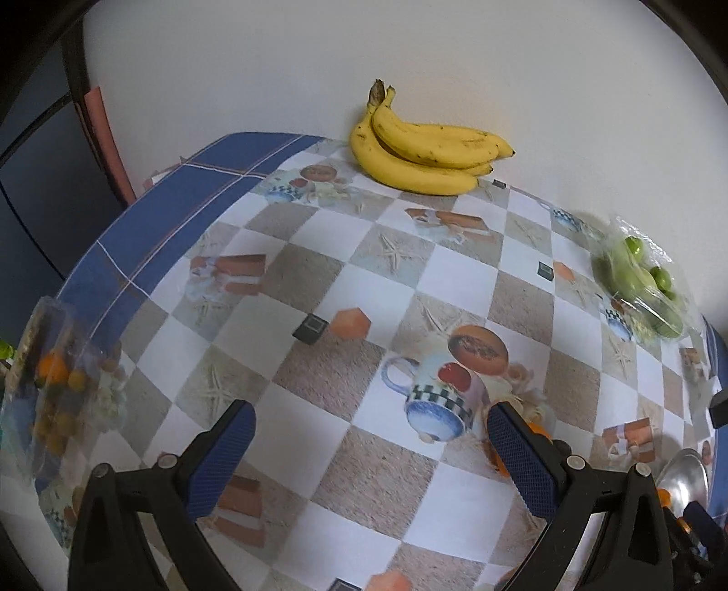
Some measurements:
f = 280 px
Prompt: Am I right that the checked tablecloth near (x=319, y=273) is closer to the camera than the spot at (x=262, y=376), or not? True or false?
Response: False

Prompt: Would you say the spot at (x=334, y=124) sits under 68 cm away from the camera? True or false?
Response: True

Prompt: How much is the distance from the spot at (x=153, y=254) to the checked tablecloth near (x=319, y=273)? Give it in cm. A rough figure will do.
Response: Straight line: 23 cm.

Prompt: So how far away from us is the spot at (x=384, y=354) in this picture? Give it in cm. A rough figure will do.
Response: The camera is 21 cm from the spot at (x=384, y=354).

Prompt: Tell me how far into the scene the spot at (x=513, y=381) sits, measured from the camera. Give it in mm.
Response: Roughly 196 mm from the viewpoint.

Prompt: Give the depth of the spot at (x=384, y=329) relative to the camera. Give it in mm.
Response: 217 mm.

